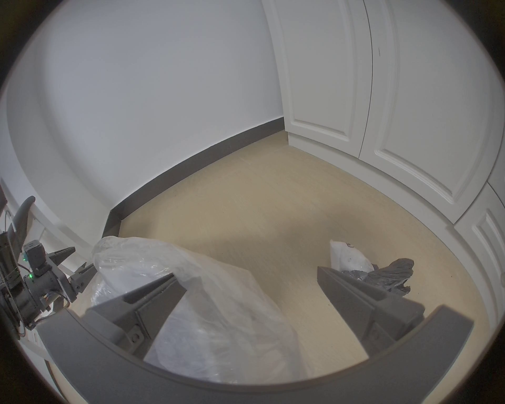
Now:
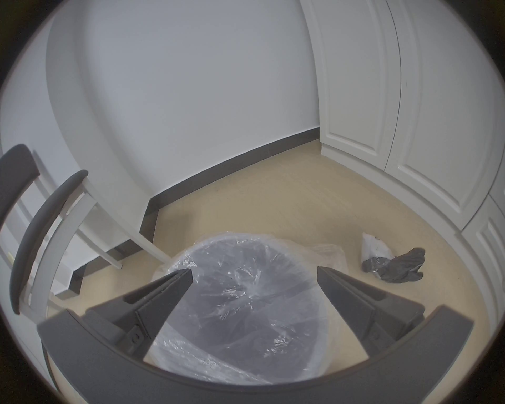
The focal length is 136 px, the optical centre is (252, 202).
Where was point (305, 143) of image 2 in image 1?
[271, 135]
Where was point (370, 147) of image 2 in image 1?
[340, 132]
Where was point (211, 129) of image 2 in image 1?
[163, 128]
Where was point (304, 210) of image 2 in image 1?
[264, 211]
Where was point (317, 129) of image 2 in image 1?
[282, 118]
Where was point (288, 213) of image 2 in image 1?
[247, 216]
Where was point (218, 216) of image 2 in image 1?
[173, 224]
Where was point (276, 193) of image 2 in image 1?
[235, 193]
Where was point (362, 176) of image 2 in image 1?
[333, 166]
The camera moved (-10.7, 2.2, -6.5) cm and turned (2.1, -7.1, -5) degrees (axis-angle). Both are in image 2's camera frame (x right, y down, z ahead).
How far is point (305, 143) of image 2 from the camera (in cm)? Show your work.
In image 1: (271, 135)
Lens distortion: too large to triangulate
Estimated depth ≈ 91.7 cm
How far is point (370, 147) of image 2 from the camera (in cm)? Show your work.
In image 1: (340, 132)
Lens distortion: too large to triangulate
Estimated depth ≈ 43.4 cm
